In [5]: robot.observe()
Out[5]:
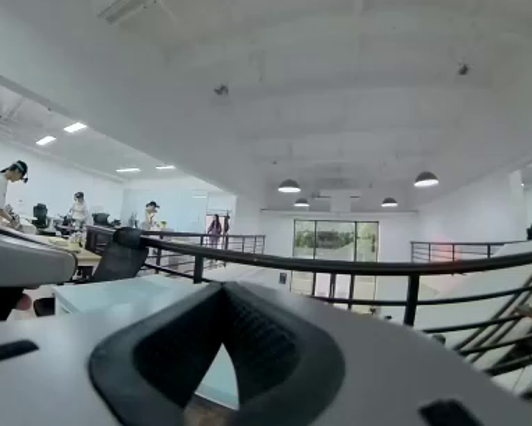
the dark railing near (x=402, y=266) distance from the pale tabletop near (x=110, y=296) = 1.6 m
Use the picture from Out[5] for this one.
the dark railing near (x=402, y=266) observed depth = 1.2 m
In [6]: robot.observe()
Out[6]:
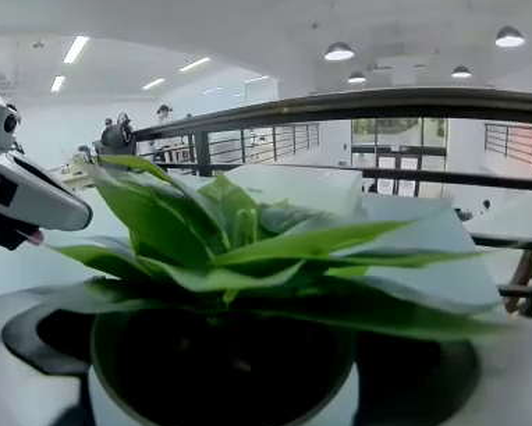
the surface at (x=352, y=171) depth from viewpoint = 0.5 m
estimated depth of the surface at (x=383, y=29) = 3.8 m
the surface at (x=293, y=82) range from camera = 5.2 m
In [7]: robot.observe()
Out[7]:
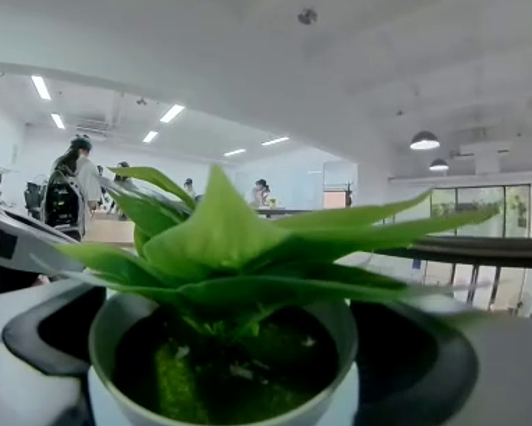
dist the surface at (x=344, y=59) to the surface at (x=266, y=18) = 1.6 m
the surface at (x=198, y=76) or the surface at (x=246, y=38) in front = the surface at (x=198, y=76)
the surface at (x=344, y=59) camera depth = 3.1 m
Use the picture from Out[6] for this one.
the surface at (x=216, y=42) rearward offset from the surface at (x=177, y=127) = 1.7 m
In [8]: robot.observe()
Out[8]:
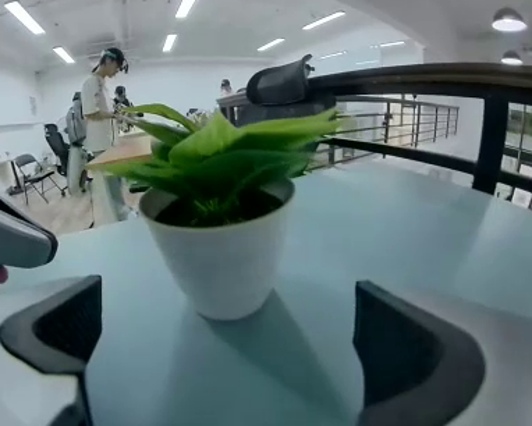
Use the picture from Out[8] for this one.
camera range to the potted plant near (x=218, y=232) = 0.1 m
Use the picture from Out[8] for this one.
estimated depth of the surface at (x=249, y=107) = 0.9 m
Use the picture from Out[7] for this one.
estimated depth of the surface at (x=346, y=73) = 3.4 m
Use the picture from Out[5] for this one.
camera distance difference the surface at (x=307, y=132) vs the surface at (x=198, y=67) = 2.1 m
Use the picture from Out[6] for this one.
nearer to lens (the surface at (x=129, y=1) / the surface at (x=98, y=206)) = the surface at (x=98, y=206)
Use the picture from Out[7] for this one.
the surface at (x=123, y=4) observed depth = 1.2 m
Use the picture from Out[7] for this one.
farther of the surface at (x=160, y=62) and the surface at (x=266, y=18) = the surface at (x=266, y=18)
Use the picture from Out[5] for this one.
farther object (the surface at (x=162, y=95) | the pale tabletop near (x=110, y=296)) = the surface at (x=162, y=95)
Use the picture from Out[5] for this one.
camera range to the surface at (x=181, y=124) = 3.2 m
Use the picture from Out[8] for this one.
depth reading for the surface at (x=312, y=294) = 0.2 m
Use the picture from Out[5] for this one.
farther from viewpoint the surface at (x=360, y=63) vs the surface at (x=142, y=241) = the surface at (x=360, y=63)
